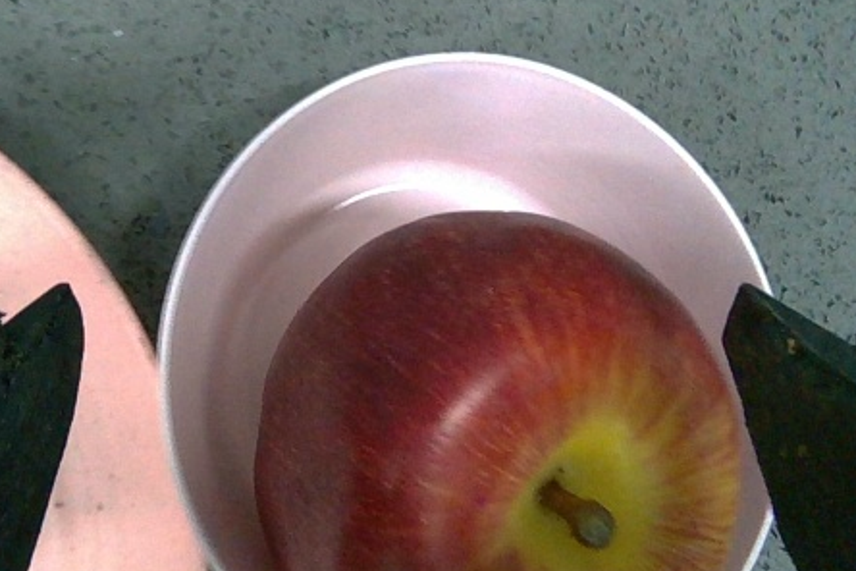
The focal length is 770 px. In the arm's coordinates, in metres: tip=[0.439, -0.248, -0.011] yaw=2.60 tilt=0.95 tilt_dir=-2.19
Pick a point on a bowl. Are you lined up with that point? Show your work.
Bowl: at (413, 137)
Where the gripper would land if lowered straight down: (389, 326)
Gap right in the image: about 0.015 m
Gap up in the image: about 0.051 m
Image right, in the arm's axes = (cos(yaw), sin(yaw)) = (cos(2.60), sin(2.60)) = (-0.857, 0.516)
Image up, in the arm's axes = (-sin(yaw), cos(yaw)) = (-0.516, -0.857)
Move = gap right * image right + gap up * image up = 0.015 * (-0.857, 0.516) + 0.051 * (-0.516, -0.857) = (-0.039, -0.036) m
New position = tip + move = (0.439, -0.248) + (-0.039, -0.036) = (0.400, -0.284) m
Length of the move = sqrt((-0.039)^2 + (-0.036)^2) = 0.053 m
Lined up (within 0.02 m)? 0.053 >= 0.02, so no
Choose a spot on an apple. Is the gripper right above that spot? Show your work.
Apple: at (500, 427)
Where the gripper would land if lowered straight down: (389, 326)
Gap right in the image: about 0.014 m
Gap up in the image: about -0.014 m
Image right, in the arm's axes = (cos(yaw), sin(yaw)) = (cos(2.60), sin(2.60)) = (-0.857, 0.516)
Image up, in the arm's axes = (-sin(yaw), cos(yaw)) = (-0.516, -0.857)
Move = gap right * image right + gap up * image up = 0.014 * (-0.857, 0.516) + (-0.014) * (-0.516, -0.857) = (-0.005, 0.019) m
New position = tip + move = (0.439, -0.248) + (-0.005, 0.019) = (0.434, -0.229) m
Length of the move = sqrt((-0.005)^2 + 0.019^2) = 0.01965 m
Lined up (within 0.02 m)? 0.01965 < 0.02, so yes
